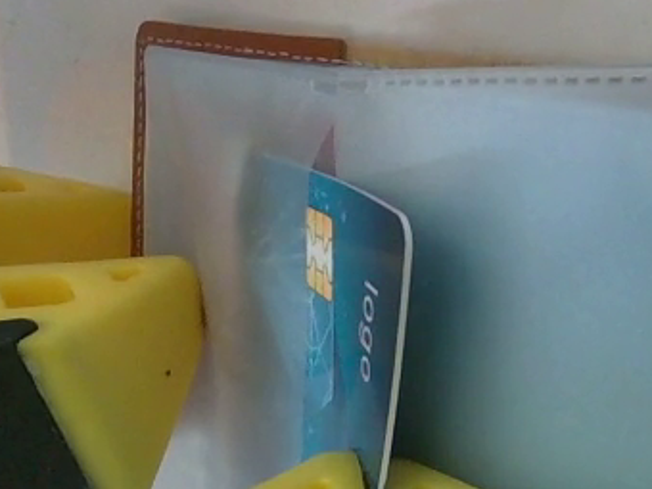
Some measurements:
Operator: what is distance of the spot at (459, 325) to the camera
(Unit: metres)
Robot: 0.091 m.
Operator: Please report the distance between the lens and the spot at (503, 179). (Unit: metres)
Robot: 0.085 m.
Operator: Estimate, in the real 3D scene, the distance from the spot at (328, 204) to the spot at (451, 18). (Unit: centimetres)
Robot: 2.8 cm.
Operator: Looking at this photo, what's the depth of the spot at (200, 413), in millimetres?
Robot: 144 mm.
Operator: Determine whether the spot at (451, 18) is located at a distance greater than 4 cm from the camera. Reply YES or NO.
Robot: YES.
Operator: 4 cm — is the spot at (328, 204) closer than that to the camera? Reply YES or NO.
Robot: NO.
